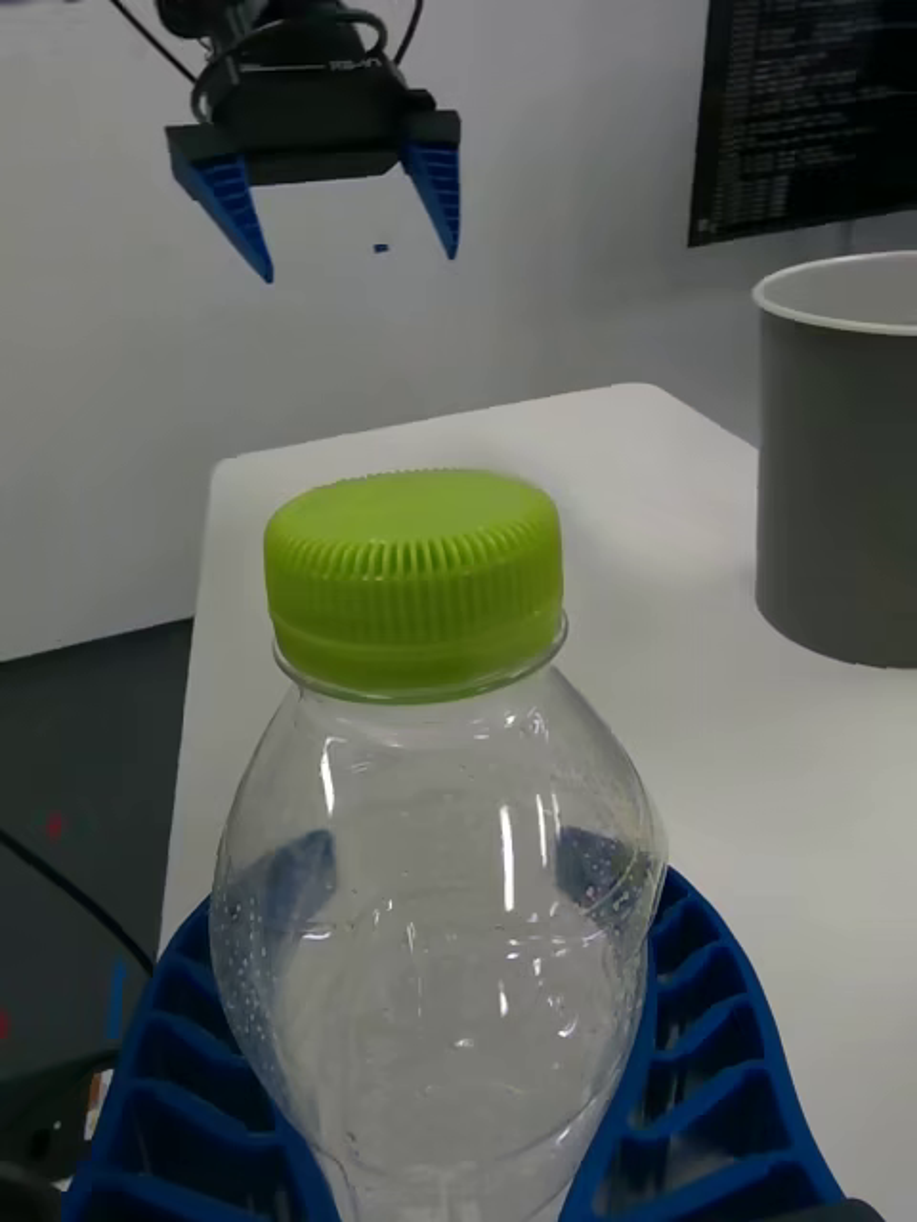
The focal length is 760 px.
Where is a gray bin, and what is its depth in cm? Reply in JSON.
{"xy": [839, 363], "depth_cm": 40.8}
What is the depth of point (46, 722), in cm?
171.7
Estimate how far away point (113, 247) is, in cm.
147.9
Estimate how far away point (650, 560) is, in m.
0.654
